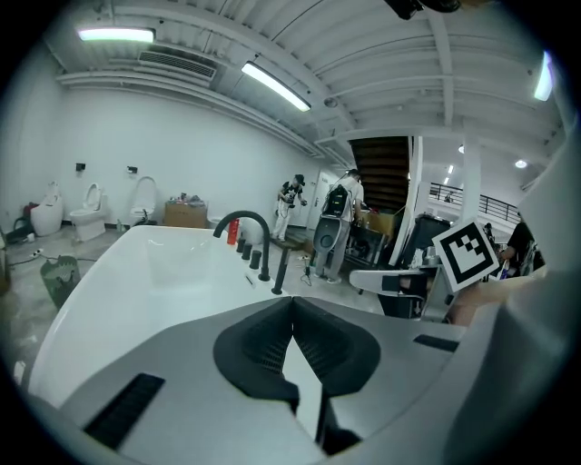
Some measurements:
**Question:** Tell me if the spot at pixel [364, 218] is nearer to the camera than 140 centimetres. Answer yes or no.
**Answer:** No

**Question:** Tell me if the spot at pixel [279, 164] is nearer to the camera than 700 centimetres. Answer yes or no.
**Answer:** Yes

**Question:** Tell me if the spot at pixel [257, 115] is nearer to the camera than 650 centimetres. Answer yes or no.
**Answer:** Yes

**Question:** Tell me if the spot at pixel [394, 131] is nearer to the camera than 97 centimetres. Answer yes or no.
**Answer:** No

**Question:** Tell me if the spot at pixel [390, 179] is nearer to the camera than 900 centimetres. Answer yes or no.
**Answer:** Yes

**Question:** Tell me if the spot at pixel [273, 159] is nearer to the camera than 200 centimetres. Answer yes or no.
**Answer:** No

